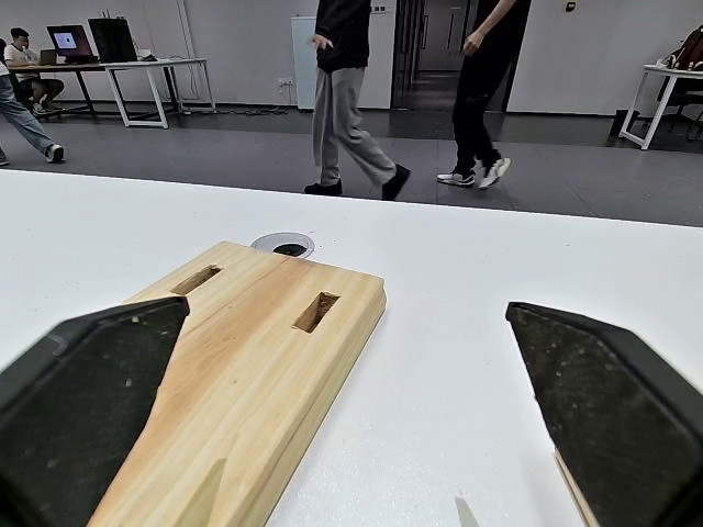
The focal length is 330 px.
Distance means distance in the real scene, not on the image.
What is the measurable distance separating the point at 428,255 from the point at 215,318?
0.190 meters

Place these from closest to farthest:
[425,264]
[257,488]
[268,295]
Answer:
[257,488] → [268,295] → [425,264]

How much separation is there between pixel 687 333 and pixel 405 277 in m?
0.191

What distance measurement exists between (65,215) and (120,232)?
96mm

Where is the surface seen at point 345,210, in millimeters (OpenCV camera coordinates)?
(-5, -87, 393)

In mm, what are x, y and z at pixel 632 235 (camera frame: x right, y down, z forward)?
(285, -49, 336)

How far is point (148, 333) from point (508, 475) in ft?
0.505

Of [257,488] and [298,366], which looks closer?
[257,488]

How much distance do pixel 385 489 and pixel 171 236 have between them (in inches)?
12.10

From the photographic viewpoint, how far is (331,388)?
0.173m

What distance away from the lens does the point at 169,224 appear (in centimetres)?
36.0

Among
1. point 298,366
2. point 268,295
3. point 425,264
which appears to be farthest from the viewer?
point 425,264

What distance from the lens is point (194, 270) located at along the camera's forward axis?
0.245 metres

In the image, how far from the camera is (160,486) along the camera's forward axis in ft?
0.394

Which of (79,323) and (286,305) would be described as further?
(286,305)

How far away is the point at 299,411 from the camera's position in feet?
0.487

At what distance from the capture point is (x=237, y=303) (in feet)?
0.693

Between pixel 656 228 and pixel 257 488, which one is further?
pixel 656 228

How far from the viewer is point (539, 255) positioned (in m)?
0.302

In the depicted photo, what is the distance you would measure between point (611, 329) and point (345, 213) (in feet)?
1.098

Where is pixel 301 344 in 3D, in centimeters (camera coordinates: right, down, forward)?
(-2.6, 3.3, 18.1)

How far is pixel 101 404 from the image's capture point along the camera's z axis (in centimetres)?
6.5

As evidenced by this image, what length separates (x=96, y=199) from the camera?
0.421 meters
